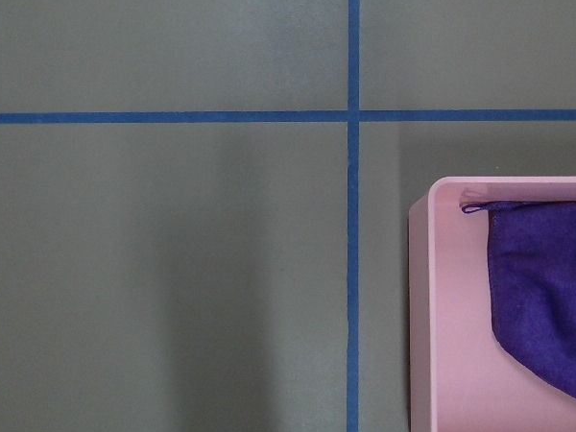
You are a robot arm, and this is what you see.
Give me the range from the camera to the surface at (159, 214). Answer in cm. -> 40.6 cm
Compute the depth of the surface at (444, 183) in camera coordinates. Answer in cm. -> 29.2 cm
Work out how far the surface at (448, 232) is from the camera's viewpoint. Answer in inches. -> 15.3 in
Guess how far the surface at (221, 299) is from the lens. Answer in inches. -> 15.7 in
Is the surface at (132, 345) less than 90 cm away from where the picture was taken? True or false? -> true
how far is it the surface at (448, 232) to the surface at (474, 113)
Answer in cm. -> 11.0 cm
